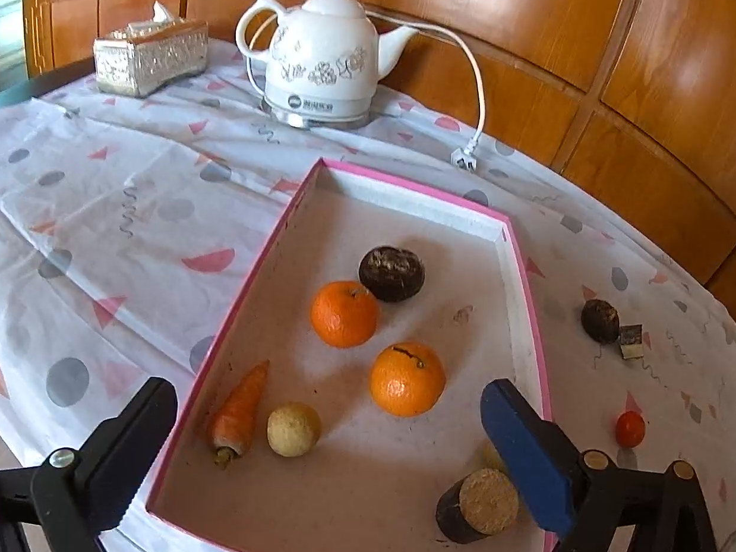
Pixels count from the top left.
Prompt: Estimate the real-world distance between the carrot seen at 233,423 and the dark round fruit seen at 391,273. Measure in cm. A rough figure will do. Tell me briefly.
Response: It comes to 14 cm.

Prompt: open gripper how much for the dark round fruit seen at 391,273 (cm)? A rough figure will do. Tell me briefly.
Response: Roughly 5 cm.

